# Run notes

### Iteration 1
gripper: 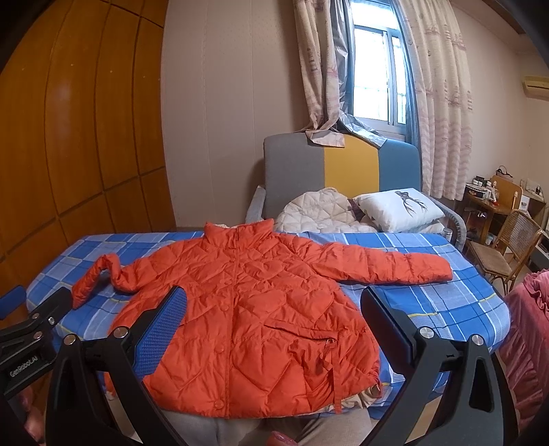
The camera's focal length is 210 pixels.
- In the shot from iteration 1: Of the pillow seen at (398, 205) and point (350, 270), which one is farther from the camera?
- the pillow seen at (398, 205)

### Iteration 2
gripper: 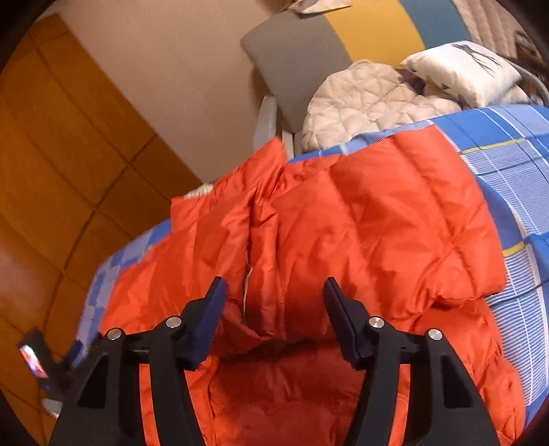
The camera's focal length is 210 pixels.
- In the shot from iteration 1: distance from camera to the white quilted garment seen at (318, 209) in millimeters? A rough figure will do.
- 1122 millimetres
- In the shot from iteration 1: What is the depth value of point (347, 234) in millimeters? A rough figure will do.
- 734 millimetres
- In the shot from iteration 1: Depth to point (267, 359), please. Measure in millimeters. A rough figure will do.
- 228 millimetres
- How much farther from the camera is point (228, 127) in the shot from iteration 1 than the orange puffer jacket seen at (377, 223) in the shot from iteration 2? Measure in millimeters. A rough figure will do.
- 1329 millimetres
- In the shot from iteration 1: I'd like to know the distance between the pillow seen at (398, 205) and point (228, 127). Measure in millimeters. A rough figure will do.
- 1305 millimetres
